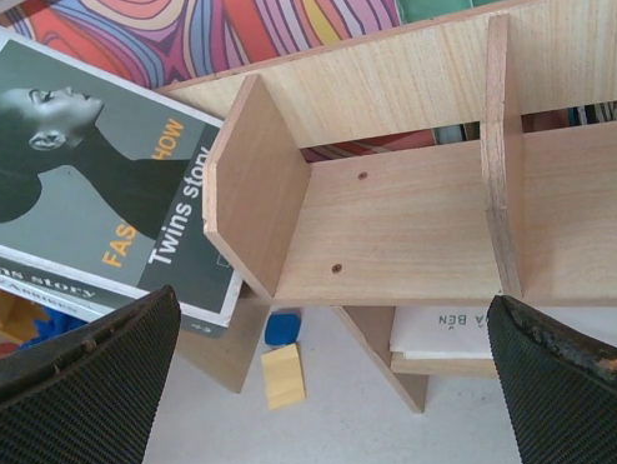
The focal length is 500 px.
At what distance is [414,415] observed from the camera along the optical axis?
0.533m

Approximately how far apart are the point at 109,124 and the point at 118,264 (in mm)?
115

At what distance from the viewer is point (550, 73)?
1.045 ft

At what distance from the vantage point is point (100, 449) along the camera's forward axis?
0.103 meters

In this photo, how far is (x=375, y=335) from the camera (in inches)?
16.69

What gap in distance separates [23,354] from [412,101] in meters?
0.327

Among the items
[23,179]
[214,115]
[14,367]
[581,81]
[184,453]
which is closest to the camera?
[14,367]

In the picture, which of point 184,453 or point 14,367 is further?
point 184,453

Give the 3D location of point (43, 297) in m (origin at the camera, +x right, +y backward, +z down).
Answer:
(-0.196, -0.375, 0.048)

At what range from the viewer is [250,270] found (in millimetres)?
362

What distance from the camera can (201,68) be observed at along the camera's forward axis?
0.734m

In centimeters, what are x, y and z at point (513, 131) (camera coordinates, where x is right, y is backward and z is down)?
(12.6, -29.6, -6.1)

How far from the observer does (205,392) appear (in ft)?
2.231

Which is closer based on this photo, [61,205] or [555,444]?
[555,444]

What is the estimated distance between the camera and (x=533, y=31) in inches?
11.81

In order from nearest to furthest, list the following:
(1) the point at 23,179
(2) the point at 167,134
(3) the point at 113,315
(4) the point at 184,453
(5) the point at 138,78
(3) the point at 113,315 → (1) the point at 23,179 → (2) the point at 167,134 → (4) the point at 184,453 → (5) the point at 138,78

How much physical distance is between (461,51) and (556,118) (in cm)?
11.3

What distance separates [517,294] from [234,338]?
434mm

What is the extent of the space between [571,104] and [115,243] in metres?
0.333

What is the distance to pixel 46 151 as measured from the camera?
0.366 meters

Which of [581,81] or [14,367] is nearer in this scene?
[14,367]

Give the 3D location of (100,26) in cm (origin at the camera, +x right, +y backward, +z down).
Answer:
(-28.0, -69.0, -27.7)

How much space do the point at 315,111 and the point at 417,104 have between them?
0.083 metres
